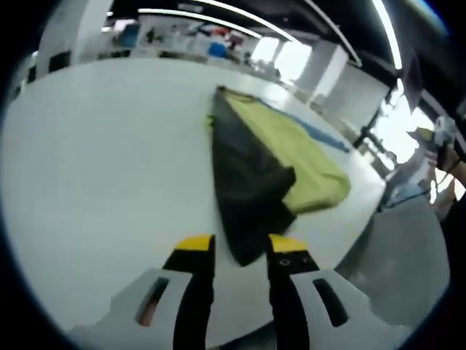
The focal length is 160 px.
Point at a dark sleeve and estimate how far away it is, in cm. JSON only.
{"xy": [244, 182], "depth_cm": 18.0}
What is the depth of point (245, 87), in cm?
63.0
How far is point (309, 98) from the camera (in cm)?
350.0
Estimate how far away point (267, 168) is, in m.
0.22
